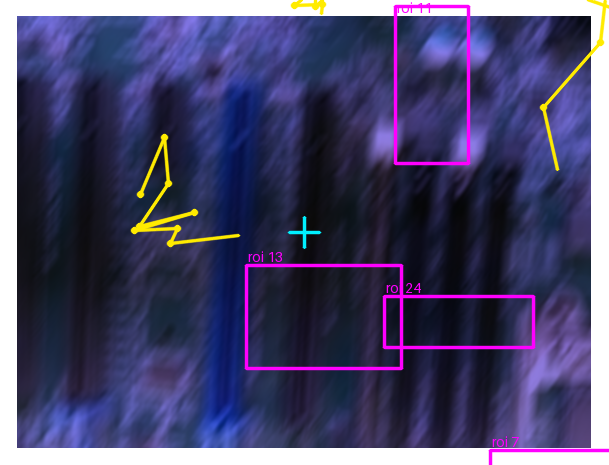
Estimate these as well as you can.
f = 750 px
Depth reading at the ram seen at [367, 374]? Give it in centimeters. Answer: around 20.1 cm
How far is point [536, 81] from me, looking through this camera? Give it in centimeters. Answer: around 19.8 cm
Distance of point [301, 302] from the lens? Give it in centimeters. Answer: around 20.1 cm
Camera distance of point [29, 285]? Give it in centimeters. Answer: around 21.2 cm
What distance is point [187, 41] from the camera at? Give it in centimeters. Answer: around 21.0 cm
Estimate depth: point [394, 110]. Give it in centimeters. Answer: around 20.3 cm
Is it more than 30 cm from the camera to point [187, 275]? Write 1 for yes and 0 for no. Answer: 0
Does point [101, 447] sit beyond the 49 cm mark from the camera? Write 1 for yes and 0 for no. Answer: 0
